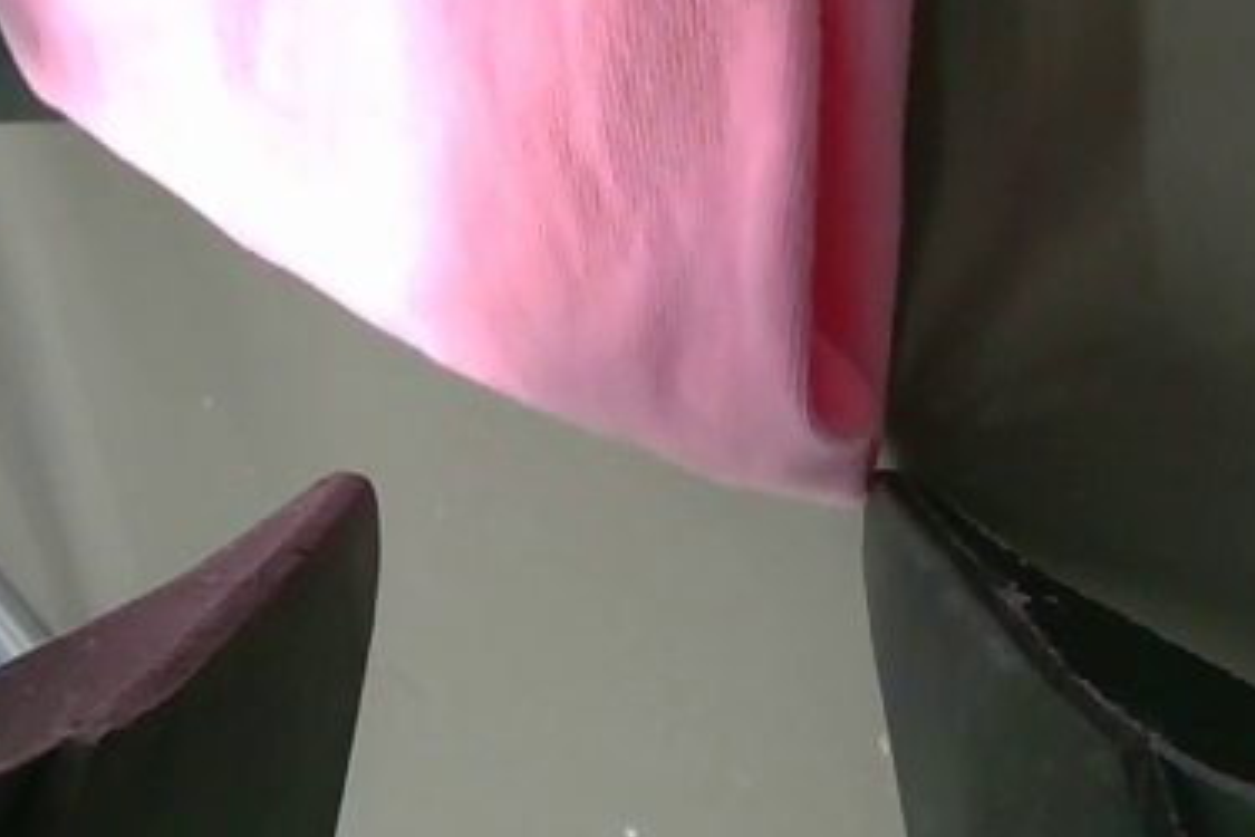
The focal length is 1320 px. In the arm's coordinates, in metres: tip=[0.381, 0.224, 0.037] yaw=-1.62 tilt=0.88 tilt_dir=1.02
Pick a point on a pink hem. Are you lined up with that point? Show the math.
Pink hem: at (724, 373)
Going straight down, the gripper lands at: (759, 419)
Gap right in the image ≈ 0.017 m (measured in the arm's xy plane; from this camera angle, the point appears left of the landing spot)
Gap up in the image ≈ 0.025 m
Image right, in the arm's axes = (cos(yaw), sin(yaw)) = (cos(-1.62), sin(-1.62)) = (-0.049, -0.999)
Image up, in the arm's axes = (-sin(yaw), cos(yaw)) = (0.999, -0.049)
Move = gap right × image right + gap up × image up = 0.017 × (-0.049, -0.999) + 0.025 × (0.999, -0.049) = (0.024, -0.018) m
Goal = tip + move = (0.381, 0.224) + (0.024, -0.018) = (0.405, 0.206) m
Distance to move = √(0.024² + (-0.018)²) = 0.030 m
Lined up (within 0.02 m)? 0.030 ≥ 0.02, so no
